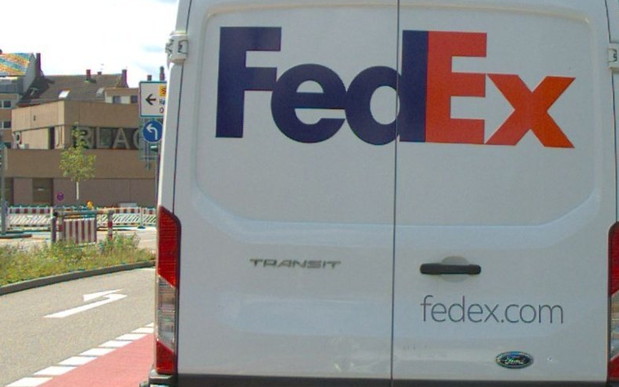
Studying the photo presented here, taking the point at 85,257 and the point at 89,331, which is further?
the point at 85,257

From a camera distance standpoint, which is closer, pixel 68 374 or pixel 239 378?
pixel 239 378

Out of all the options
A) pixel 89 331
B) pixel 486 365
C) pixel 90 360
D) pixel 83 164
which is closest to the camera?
pixel 486 365

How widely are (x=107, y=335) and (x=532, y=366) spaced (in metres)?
10.3

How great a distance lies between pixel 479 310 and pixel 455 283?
14 centimetres

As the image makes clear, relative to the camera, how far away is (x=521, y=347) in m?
4.81

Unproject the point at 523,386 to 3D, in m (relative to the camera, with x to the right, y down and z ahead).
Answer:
(0.82, 0.70, 4.76)

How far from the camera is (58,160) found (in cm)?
8163

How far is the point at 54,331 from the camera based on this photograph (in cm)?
1477

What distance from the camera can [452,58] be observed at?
16.3 ft

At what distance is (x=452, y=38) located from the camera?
16.3 ft

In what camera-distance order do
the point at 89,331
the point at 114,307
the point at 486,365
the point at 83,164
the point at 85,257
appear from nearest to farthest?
the point at 486,365 < the point at 89,331 < the point at 114,307 < the point at 85,257 < the point at 83,164

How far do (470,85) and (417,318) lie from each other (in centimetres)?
89

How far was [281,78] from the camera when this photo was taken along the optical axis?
197 inches

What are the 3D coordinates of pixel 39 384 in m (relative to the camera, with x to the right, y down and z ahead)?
(-2.24, 1.52, 10.80)

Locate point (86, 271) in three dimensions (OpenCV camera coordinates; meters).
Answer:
(-4.14, 1.39, 24.16)

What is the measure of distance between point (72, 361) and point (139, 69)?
23.2 metres

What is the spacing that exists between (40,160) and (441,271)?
7815 cm

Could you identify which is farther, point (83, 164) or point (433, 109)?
point (83, 164)

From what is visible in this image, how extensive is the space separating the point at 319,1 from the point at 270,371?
1.40 metres

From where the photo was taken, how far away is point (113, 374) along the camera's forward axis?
37.5 feet

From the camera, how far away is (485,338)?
190 inches

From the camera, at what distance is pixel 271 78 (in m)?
5.01
